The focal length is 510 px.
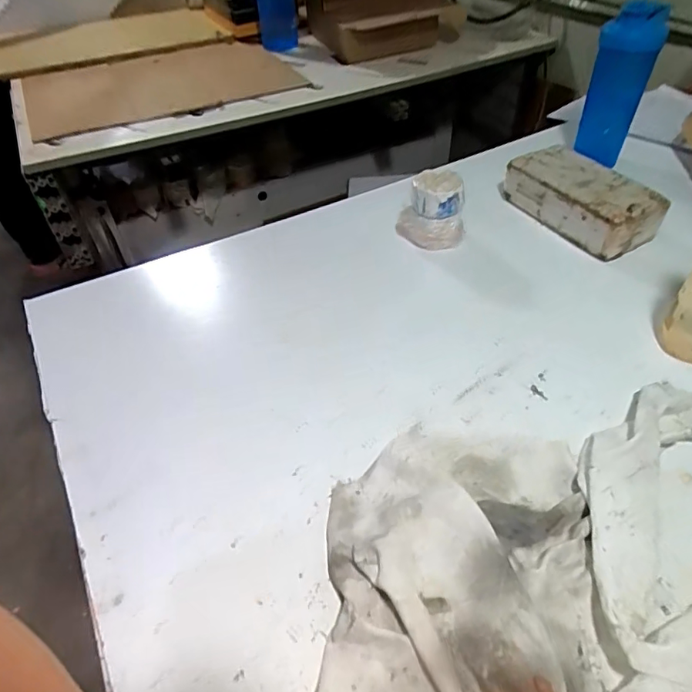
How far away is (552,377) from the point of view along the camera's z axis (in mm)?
541

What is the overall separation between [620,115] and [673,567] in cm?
66.4

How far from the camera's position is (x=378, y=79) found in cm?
120.2

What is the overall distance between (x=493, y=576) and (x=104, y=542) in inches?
12.55

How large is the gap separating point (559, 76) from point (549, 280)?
109.6 cm

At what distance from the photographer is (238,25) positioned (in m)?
1.583

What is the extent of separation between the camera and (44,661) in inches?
10.20

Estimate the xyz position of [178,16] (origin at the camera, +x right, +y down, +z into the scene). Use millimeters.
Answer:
(-580, -1139, 1758)

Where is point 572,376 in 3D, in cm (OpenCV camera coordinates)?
(24.0, 3.2, 53.8)

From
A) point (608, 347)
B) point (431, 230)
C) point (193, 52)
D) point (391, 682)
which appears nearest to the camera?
point (391, 682)

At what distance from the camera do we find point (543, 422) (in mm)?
499

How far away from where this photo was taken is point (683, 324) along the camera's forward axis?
522mm

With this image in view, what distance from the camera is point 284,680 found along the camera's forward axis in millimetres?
354

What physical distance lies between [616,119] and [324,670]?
83.0 cm

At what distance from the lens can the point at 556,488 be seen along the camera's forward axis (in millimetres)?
448

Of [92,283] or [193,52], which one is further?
[193,52]

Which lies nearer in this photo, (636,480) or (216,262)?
(636,480)

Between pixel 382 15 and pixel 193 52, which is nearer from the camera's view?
pixel 382 15

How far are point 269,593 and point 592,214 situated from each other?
58.1 cm

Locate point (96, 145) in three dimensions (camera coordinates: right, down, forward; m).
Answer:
(-0.537, -0.432, 1.094)

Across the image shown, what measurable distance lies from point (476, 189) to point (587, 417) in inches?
16.75

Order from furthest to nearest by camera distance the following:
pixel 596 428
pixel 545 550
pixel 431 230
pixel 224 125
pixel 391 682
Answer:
pixel 224 125 → pixel 431 230 → pixel 596 428 → pixel 545 550 → pixel 391 682

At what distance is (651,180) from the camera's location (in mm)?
849
